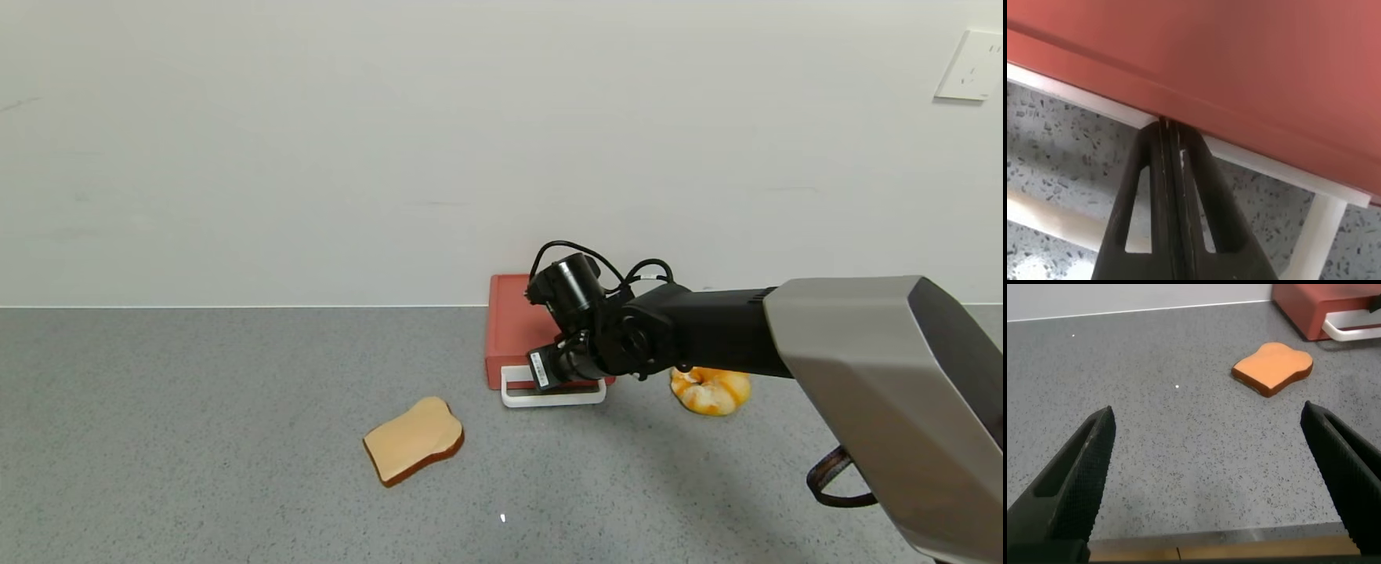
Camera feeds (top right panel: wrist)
Q1. Depth of point 1130,66 from the viewer?
A1. I'd estimate 10.4 centimeters.

Q2. Estimate depth: the handle at 1017,210.
A2. I'd estimate 13.2 centimeters.

Q3. Guess how far point 1270,137 is from the lens.
A3. It's roughly 10.8 centimeters from the lens.

Q4. how far between the handle at 1017,210 and the red box at 1234,40
A4. approx 9.5 centimeters

Q5. depth of the red box at 1234,40
A5. Looks like 11.0 centimeters.

Q6. What depth does the camera see point 1019,151 at?
A6. It's roughly 17.3 centimeters from the lens.

Q7. Tell me if point 1050,125 is farther away than point 1106,32.
A7. yes

Q8. Which is the far one, point 1038,168 or point 1030,29?
A8. Farther: point 1038,168

